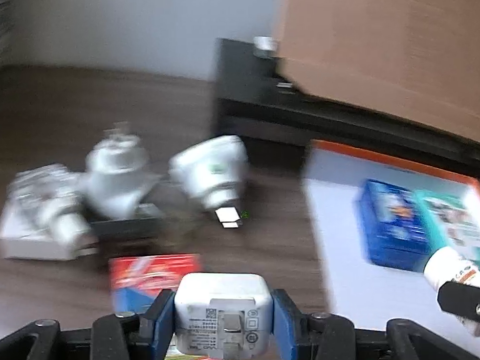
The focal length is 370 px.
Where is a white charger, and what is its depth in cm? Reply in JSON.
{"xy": [224, 314], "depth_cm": 13.1}
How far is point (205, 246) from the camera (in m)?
0.297
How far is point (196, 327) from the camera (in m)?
0.133
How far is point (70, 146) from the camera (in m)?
0.359
